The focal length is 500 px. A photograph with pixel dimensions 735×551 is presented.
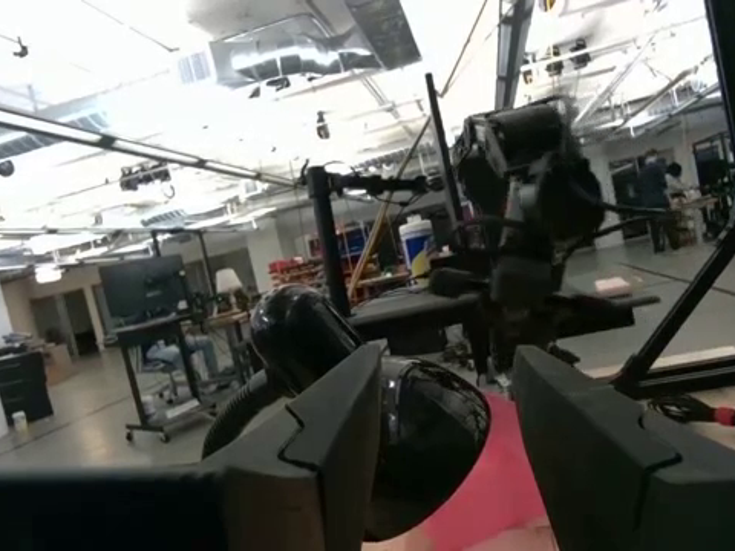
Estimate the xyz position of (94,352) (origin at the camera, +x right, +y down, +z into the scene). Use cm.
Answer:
(-288.8, 82.3, 545.0)

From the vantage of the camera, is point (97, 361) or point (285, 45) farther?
point (97, 361)

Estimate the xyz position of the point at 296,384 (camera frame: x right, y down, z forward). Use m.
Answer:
(-0.044, 0.069, 0.314)

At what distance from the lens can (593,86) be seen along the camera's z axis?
491.2 centimetres

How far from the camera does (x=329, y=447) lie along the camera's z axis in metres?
0.063

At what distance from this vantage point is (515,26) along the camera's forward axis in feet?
10.991

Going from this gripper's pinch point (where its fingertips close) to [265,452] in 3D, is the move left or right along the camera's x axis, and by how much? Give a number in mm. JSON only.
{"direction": "left", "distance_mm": 31}

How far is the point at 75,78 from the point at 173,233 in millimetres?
1968

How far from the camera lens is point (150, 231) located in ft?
17.891

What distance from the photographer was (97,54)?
3.568 metres

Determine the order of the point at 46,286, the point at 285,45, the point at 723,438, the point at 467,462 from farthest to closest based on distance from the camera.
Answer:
the point at 46,286 > the point at 285,45 > the point at 723,438 > the point at 467,462

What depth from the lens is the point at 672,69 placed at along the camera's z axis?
15.914ft

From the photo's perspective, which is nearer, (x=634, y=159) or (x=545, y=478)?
(x=545, y=478)

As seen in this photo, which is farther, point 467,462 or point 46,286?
point 46,286

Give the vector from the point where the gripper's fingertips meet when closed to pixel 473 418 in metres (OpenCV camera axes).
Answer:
(0.051, 0.073, 0.210)

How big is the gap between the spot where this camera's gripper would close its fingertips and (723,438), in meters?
0.581

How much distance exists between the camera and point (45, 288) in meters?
5.396

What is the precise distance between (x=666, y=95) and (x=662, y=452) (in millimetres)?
6063

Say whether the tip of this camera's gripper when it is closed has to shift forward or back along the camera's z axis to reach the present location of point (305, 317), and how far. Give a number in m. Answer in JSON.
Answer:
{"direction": "forward", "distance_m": 0.203}

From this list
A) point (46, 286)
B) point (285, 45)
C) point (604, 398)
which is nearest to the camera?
point (604, 398)

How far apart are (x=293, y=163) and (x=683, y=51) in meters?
4.167

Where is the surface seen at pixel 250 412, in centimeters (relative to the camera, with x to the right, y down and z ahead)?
(-7.9, 9.3, 34.3)

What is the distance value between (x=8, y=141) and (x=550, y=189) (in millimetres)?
5017

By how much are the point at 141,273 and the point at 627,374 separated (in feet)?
12.408

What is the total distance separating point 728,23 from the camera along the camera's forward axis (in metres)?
0.615

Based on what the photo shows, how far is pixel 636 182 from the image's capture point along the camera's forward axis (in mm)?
4894

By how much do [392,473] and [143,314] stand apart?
12.863 feet
